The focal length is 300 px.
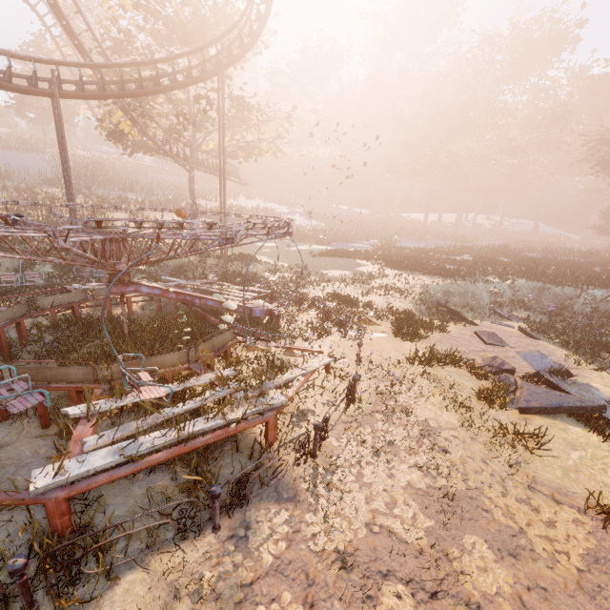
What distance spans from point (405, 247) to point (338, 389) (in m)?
31.1

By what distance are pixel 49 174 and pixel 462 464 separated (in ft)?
163

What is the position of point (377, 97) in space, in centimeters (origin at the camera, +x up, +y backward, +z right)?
(3821, -5622, 1344)

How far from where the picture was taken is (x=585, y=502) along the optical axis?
5.23 m

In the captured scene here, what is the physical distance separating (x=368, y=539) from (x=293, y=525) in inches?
41.9

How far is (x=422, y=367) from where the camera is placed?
30.1ft

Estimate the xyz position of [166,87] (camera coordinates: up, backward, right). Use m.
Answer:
(11.51, -16.12, -7.33)

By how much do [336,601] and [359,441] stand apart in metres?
2.71

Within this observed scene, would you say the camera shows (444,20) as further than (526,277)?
Yes

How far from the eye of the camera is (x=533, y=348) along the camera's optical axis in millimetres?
12016

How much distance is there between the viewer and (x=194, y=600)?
3.45 metres

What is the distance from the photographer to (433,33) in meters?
52.8

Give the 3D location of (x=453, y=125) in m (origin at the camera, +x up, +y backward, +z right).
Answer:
(30.58, -51.91, 25.22)

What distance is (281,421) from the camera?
248 inches

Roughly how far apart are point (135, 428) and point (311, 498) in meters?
2.88

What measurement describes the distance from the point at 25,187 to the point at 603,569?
49128mm

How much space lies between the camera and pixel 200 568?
149 inches

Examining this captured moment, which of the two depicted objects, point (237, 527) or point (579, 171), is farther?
point (579, 171)

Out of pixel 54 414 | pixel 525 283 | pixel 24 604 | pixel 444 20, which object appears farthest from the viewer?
pixel 444 20

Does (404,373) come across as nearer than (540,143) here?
Yes

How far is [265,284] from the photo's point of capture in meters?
12.5

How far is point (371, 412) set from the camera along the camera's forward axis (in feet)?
22.9

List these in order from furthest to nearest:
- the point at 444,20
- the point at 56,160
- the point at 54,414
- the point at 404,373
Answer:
the point at 444,20 → the point at 56,160 → the point at 404,373 → the point at 54,414
